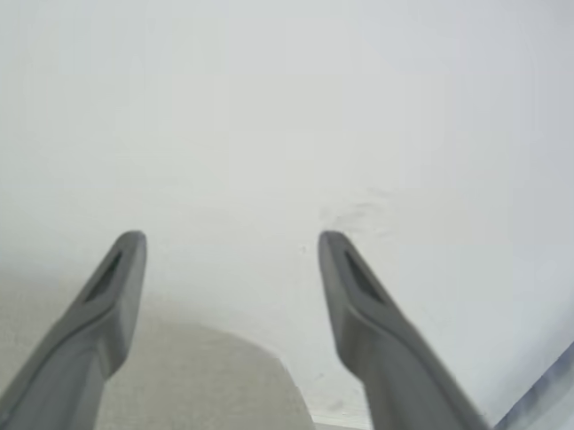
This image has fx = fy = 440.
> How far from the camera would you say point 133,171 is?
It's roughly 519 millimetres from the lens.
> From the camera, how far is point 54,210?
About 518 millimetres.
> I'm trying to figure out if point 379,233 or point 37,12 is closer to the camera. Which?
That's point 37,12.
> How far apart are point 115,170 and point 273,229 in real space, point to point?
approx 226 millimetres
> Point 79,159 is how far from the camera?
Maybe 496 millimetres.
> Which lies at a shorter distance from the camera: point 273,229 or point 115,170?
Point 115,170 is closer to the camera.
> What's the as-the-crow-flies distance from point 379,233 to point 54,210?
Best guess: 450 millimetres.
